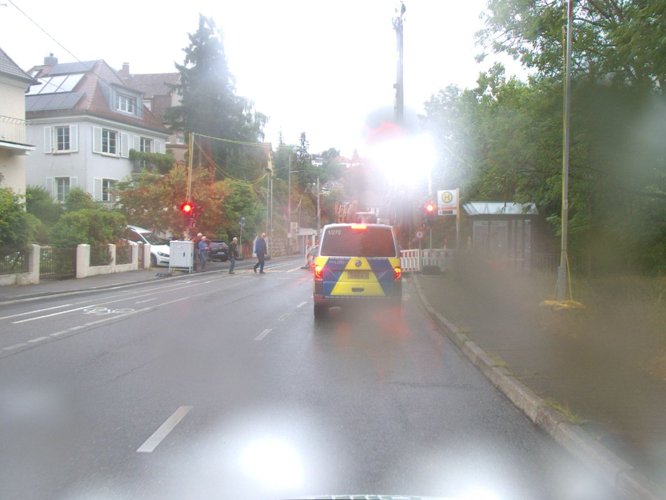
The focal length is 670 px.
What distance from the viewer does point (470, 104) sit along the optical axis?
39311 mm

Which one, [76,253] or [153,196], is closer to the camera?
[76,253]

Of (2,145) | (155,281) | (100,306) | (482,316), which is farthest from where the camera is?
(2,145)

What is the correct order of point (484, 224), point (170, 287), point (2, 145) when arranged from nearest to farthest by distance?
point (170, 287), point (484, 224), point (2, 145)

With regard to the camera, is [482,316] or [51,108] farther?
[51,108]

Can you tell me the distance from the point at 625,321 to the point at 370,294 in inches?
219

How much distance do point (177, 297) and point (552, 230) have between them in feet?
59.8

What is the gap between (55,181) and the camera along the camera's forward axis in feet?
137

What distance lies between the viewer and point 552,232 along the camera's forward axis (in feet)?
95.9

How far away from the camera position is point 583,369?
7.43 meters

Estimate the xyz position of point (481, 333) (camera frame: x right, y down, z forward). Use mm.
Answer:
(2320, 1234, 10486)

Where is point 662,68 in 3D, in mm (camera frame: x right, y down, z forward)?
(3455, -1808, 7031)

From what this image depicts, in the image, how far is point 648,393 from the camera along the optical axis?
20.4 feet

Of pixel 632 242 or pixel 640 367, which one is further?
pixel 632 242

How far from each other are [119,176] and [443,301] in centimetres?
3223

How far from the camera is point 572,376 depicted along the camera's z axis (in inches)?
278

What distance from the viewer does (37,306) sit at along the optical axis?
14.6 m

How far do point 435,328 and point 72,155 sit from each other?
1371 inches

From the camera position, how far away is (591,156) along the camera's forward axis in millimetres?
19597

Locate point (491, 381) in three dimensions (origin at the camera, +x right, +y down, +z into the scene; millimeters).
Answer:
(1812, 1435, 7694)

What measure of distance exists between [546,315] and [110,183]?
36.8 metres

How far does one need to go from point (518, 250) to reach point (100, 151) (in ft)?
91.4

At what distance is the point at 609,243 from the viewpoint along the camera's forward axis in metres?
24.1
